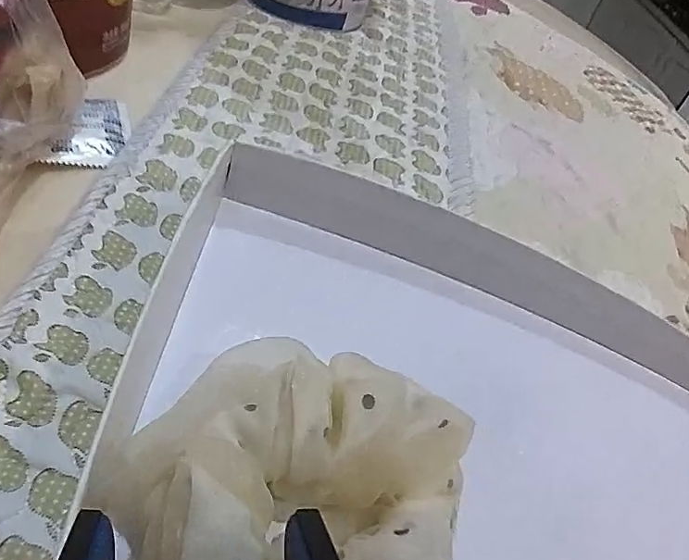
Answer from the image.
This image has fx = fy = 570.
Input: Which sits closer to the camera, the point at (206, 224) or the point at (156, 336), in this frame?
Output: point at (156, 336)
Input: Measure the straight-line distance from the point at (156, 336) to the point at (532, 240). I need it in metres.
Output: 0.237
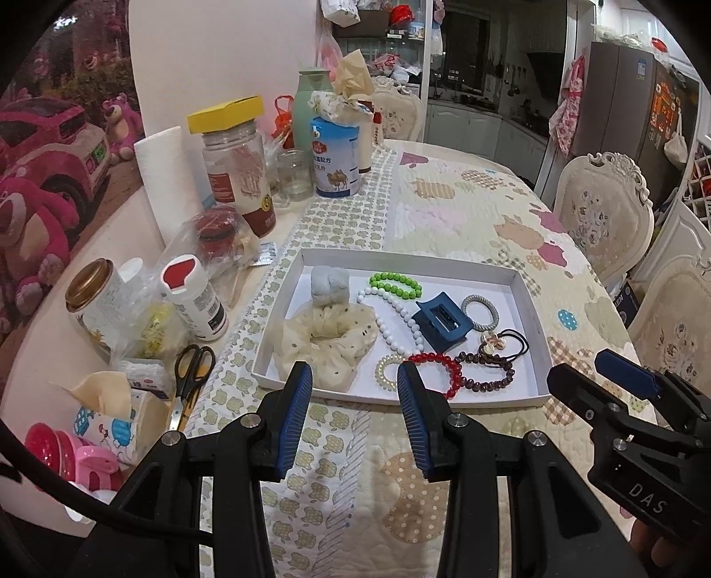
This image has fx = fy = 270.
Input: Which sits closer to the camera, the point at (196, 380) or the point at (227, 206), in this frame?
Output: point at (196, 380)
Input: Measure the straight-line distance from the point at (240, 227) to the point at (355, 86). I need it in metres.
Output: 0.324
